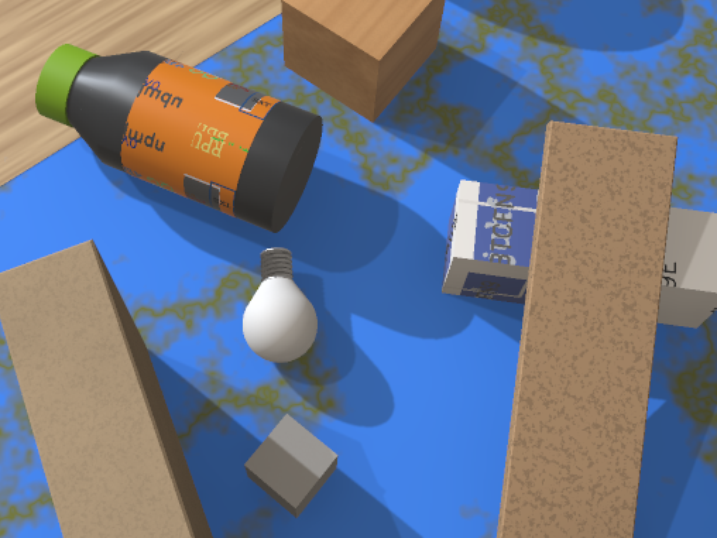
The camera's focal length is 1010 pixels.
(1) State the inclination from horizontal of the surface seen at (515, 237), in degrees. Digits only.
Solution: 0
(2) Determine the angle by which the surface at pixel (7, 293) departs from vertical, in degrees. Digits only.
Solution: 90
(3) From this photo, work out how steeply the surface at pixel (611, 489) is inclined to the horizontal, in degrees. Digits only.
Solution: 21
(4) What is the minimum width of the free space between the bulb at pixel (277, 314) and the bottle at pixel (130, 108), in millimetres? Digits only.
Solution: 6
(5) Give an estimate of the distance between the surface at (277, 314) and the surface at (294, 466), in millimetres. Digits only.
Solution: 51
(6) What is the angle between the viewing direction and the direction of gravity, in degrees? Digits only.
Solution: 22
